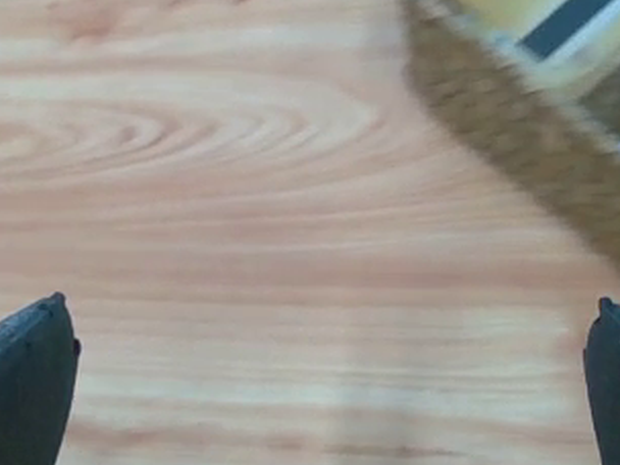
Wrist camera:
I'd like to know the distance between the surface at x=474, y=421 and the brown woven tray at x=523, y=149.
8.8 centimeters
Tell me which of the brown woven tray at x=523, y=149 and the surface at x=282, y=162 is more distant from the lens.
the surface at x=282, y=162
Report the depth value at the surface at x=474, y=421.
27.7 centimeters
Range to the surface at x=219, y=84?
36.1 centimeters
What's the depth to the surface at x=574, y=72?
29.6 centimeters
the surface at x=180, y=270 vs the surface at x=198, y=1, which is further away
the surface at x=198, y=1
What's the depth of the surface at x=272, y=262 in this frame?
31.9 centimeters
